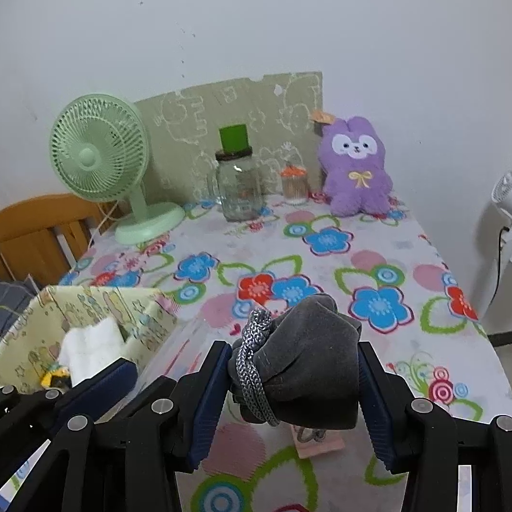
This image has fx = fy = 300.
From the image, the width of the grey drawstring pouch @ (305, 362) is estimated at 3.8 centimetres.
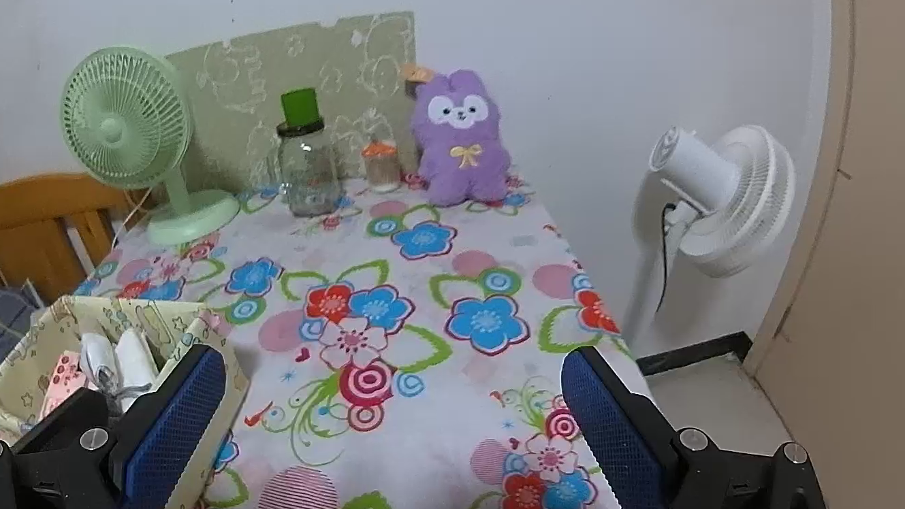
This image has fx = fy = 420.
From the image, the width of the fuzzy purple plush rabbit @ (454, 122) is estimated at 12.3 centimetres.
